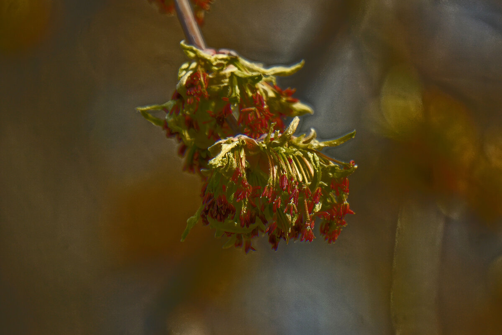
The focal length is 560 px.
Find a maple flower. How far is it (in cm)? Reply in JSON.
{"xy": [274, 188], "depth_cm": 8.1}
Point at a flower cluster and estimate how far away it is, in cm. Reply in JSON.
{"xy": [255, 155], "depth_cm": 8.4}
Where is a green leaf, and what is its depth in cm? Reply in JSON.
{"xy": [333, 141], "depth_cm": 8.6}
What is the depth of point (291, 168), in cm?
8.2
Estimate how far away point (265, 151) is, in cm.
8.3
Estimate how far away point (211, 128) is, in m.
0.090
